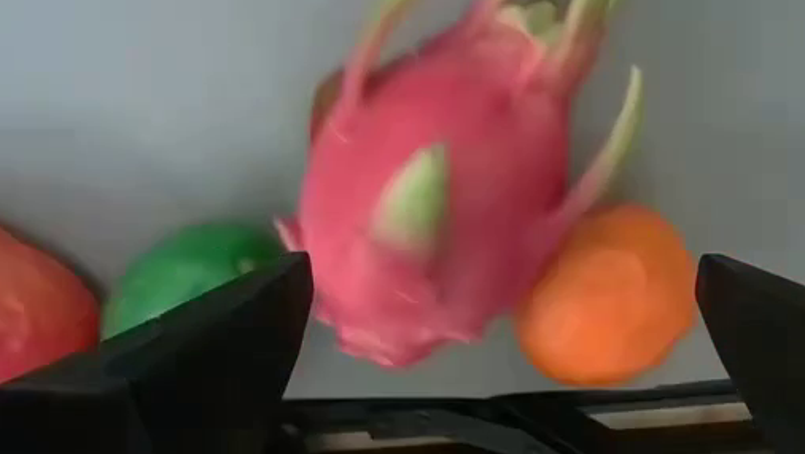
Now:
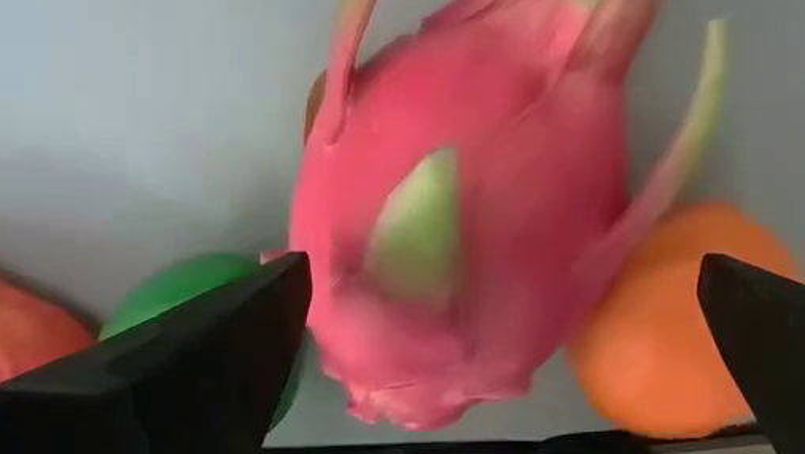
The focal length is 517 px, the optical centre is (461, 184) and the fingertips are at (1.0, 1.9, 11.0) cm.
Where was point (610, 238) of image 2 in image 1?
[551, 220]
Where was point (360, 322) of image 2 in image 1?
[357, 274]
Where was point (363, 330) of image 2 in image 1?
[359, 280]
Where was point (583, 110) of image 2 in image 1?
[537, 123]
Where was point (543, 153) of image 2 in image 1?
[506, 154]
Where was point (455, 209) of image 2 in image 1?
[443, 190]
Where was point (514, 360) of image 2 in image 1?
[474, 309]
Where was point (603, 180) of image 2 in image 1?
[549, 176]
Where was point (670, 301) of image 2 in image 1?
[596, 275]
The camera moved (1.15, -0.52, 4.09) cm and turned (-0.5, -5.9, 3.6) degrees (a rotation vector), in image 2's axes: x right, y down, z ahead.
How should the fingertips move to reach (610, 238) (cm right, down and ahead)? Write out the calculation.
Match in image 1: (551, 220)
Lens distortion: small
With the camera's turn undone = (551, 220) rotated by (0.5, 5.9, -3.6) degrees = (609, 209)
Disparity in y = 209 - 238 = -29 px
Pixels from centre = 209 - 184 = 25 px
Depth = (focal length * move down - pixels from centre * move ahead) / disparity = (517 * (-0.52) - 25 * 4.09) / (-29) = (-268.84 - 102.25) / (-29) = -371.09 / (-29) = 12.8 cm
Right of the camera = (x - centre x) * depth / focal length = (610 - 461) * 12.8 / 517 = 3.7 cm
Down from the camera = (y - centre y) * depth / focal length = (238 - 184) * 12.8 / 517 = 1.3 cm
From the fingertips = (right, down, depth) - fingertips = (3.7, 1.3, 12.8) - (1.0, 1.9, 11.0) = (2.7, -0.6, 1.8) cm
Between the fingers? no
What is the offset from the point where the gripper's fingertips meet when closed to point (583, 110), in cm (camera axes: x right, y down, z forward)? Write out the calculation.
Match in image 1: (537, 123)
Lens distortion: small
With the camera's turn undone = (537, 123) rotated by (0.5, 5.9, -3.6) degrees = (588, 111)
Disparity in x = 588 - 583 = 5 px, too small to triangulate
Estimated depth ≈ 11.8 cm
Right of the camera = (x - centre x) * depth / focal length = (583 - 461) * 11.8 / 517 = 2.8 cm
Down from the camera = (y - centre y) * depth / focal length = (110 - 184) * 11.8 / 517 = -1.7 cm
From the fingertips = (right, down, depth) - fingertips = (2.8, -1.7, 11.8) - (1.0, 1.9, 11.0) = (1.8, -3.6, 0.8) cm
Between the fingers? no
